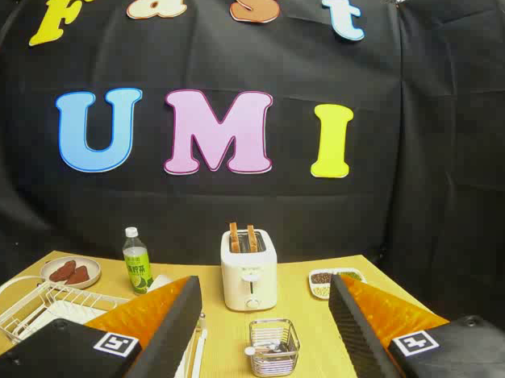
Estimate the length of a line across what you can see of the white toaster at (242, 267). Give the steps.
Actual size ≈ 11.6 cm
Edges: (220, 267), (277, 267)
Size in the image = 277 - 220 = 57 px
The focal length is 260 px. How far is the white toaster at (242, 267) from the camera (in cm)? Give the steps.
Depth = focal length × actual size / size in the image = 260 × 11.6 / 57 = 52.9 cm
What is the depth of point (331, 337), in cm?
43.4
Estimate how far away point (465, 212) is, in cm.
76.6
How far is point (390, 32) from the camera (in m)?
0.94
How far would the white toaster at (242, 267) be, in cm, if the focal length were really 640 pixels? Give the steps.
Depth = focal length × actual size / size in the image = 640 × 11.6 / 57 = 130.2 cm
